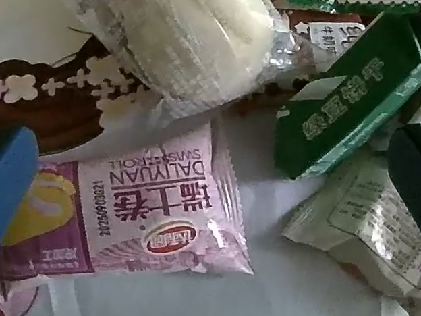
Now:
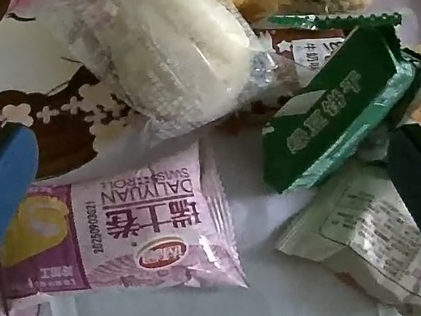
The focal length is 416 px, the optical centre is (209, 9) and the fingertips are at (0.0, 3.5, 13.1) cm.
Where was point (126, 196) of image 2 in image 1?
[135, 177]
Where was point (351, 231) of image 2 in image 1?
[361, 221]
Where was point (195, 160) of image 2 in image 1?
[207, 141]
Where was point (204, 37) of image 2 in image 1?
[227, 14]
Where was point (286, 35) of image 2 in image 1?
[304, 16]
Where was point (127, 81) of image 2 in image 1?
[142, 56]
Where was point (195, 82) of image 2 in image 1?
[214, 61]
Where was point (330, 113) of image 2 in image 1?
[350, 100]
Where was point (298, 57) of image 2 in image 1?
[315, 39]
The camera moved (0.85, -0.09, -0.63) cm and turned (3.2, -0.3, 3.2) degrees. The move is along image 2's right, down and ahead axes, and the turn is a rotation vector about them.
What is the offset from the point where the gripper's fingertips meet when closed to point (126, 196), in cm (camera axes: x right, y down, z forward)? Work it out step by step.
Same point in image 1: (135, 177)
Lens distortion: too large to triangulate
Estimated depth ≈ 13.7 cm
Right of the camera ≈ -3.0 cm
Down from the camera ≈ 6.8 cm
From the fingertips = (right, down, depth) - fingertips = (-3.0, 6.8, 13.7) - (0.0, 3.5, 13.1) = (-3.0, 3.3, 0.6) cm
Would the fingertips close on that exact spot? no
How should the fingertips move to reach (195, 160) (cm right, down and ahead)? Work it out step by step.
Same point in image 1: (207, 141)
Lens distortion: small
Corrected for the turn = (207, 141) rotated by (-3.2, 0.3, -3.2) degrees = (217, 167)
Parallax in x = 217 - 195 = 22 px
Pixels from centre = 217 - 209 = 8 px
Depth = (focal length * move right - pixels from centre * move ahead) / parallax = (416 * 0.85 - 8 * (-0.63)) / 22 = (353.6 - (-5.04)) / 22 = 358.64 / 22 = 16.3 cm
Right of the camera ≈ -0.6 cm
Down from the camera ≈ 6.2 cm
From the fingertips = (right, down, depth) - fingertips = (-0.6, 6.2, 16.3) - (0.0, 3.5, 13.1) = (-0.6, 2.7, 3.2) cm
Would the fingertips close on that exact spot? no
